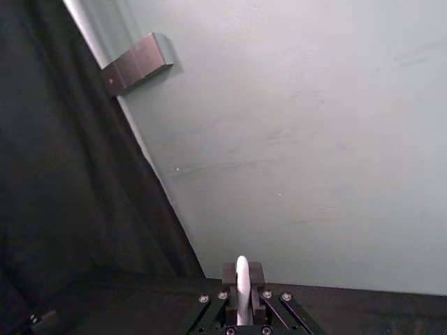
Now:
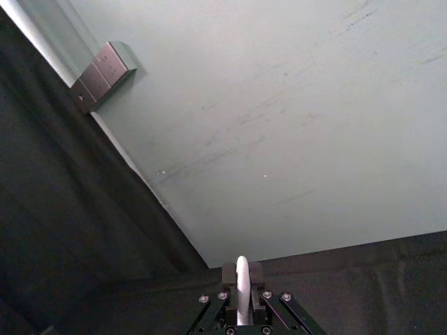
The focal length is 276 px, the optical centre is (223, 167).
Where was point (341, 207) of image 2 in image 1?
[349, 240]
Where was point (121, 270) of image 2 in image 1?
[117, 257]
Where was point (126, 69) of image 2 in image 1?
[163, 63]
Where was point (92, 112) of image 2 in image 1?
[119, 97]
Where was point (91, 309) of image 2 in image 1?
[83, 292]
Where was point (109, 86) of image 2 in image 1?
[142, 76]
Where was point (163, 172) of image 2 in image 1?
[177, 169]
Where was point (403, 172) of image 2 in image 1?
[419, 220]
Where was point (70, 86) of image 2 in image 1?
[102, 67]
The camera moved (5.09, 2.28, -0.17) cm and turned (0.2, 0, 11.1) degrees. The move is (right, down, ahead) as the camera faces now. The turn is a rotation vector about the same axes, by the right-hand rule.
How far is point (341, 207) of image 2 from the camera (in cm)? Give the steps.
Same point in image 1: (349, 240)
Lens distortion: small
With the camera's turn undone = (349, 240) rotated by (-0.2, 0, -11.1) degrees = (361, 215)
Shift in x = 361 − 341 = 20 px
Pixels from centre = 361 − 223 = 138 px
Depth = (focal length × move right − pixels from centre × move ahead) / shift = (276 × 5.09 − 138 × (-0.17)) / 20 = (1404.84 − (-23.46)) / 20 = 1428.3 / 20 = 71.4 cm
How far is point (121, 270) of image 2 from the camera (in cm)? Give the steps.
Same point in image 1: (117, 257)
Lens distortion: small
With the camera's turn undone = (117, 257) rotated by (-0.2, 0, -11.1) degrees = (136, 277)
Shift in x = 136 − 121 = 15 px
Pixels from centre = 136 − 223 = -87 px
Depth = (focal length × move right − pixels from centre × move ahead) / shift = (276 × 5.09 − (-87) × (-0.17)) / 15 = (1404.84 − 14.79) / 15 = 1390.05 / 15 = 92.7 cm
